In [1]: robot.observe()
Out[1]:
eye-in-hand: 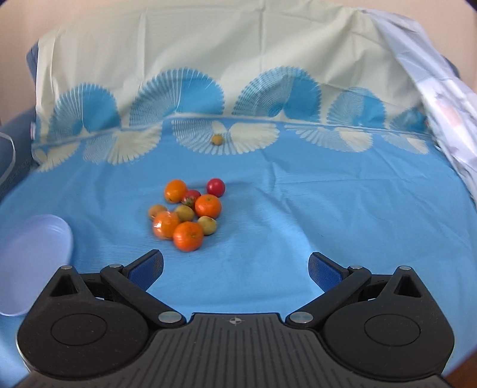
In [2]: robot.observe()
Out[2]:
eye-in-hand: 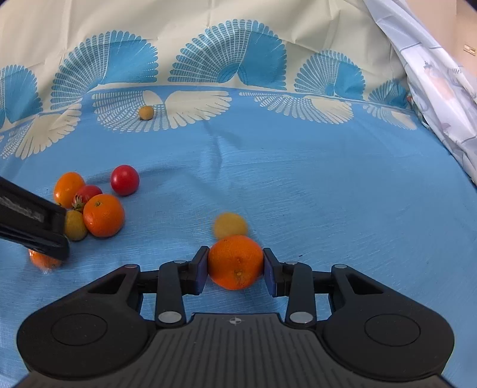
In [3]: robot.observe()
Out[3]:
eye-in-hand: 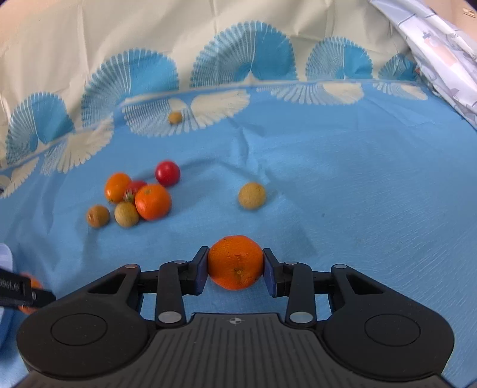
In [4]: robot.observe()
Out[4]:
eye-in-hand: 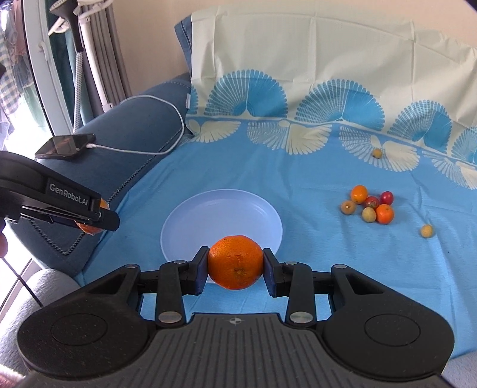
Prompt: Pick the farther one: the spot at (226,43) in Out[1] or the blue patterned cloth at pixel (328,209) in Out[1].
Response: The spot at (226,43) in Out[1] is more distant.

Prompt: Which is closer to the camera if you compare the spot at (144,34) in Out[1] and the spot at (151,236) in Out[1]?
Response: The closer one is the spot at (151,236) in Out[1].

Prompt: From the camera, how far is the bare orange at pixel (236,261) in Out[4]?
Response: Estimated at 5in.

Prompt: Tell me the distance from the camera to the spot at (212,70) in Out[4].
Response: The spot at (212,70) in Out[4] sits about 24in away.

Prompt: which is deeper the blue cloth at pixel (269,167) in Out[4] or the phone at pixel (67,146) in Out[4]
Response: The blue cloth is the more distant one.

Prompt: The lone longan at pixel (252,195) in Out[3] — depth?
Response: That's 8in.

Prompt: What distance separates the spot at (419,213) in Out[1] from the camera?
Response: It's 13in away.

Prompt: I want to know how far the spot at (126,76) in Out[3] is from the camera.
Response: The depth is 16in.

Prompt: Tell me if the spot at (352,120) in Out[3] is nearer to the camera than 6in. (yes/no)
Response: no

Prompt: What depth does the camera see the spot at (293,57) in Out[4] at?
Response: The camera is 21in from the spot at (293,57) in Out[4].

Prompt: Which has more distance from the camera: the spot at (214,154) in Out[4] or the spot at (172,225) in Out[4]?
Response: The spot at (214,154) in Out[4], it's more distant.

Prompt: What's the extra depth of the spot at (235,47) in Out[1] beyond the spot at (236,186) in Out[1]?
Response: by 4in

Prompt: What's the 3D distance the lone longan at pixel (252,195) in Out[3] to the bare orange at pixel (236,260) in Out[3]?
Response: About 4in.

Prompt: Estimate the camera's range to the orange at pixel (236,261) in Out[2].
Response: It's 5in away.

